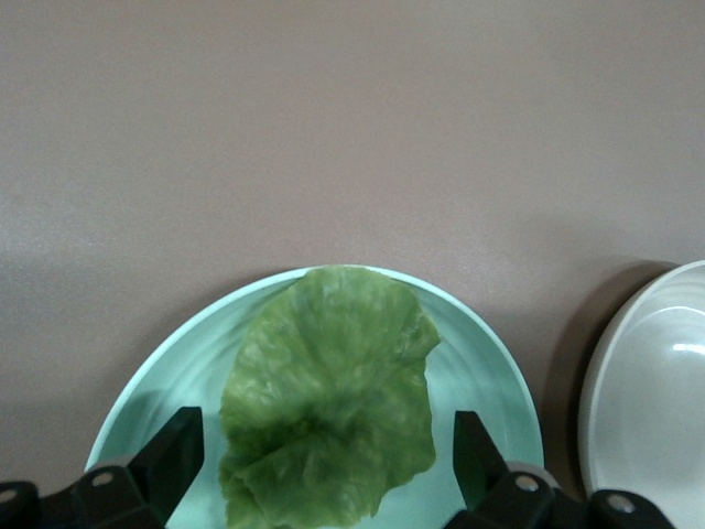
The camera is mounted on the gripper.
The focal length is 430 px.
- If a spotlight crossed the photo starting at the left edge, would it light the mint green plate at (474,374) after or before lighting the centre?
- after
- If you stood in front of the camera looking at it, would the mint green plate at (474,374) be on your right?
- no
